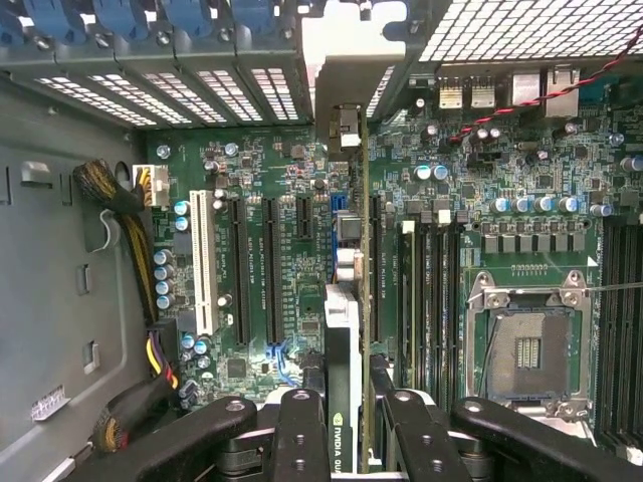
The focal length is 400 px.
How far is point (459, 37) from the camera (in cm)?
17.1
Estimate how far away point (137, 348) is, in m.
0.237
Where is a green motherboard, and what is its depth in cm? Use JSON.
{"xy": [260, 180], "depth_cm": 24.1}
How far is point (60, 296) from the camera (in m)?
0.173
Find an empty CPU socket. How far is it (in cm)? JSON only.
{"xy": [524, 346], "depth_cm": 24.5}
